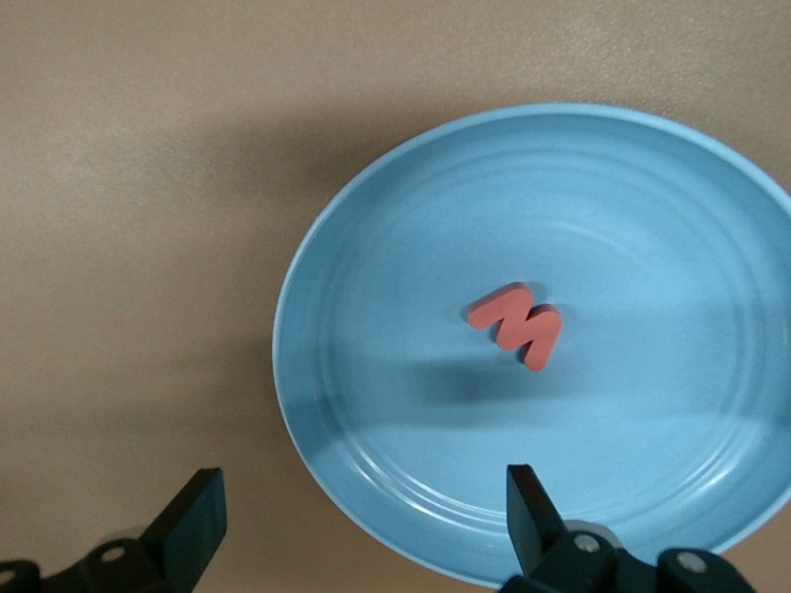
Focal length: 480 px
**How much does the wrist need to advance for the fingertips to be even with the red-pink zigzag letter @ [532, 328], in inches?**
0.9 in

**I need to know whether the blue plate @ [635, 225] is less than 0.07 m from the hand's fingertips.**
no

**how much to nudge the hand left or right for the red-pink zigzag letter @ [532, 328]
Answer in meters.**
0.062 m to the right

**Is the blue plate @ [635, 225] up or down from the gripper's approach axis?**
up

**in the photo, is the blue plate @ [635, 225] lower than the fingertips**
no

